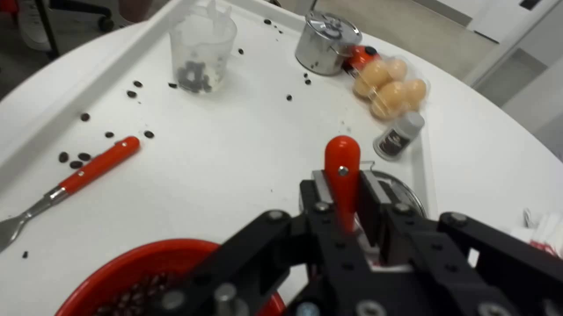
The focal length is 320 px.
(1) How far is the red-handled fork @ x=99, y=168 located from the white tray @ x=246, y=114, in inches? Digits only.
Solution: 7
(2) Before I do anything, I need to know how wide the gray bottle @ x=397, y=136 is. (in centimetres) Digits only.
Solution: 4
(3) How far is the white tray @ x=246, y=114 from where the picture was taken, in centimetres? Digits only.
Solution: 43
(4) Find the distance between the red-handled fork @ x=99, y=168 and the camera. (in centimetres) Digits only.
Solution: 31
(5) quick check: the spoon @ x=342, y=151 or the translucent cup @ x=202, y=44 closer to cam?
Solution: spoon
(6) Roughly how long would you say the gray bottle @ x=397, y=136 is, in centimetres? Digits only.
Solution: 8
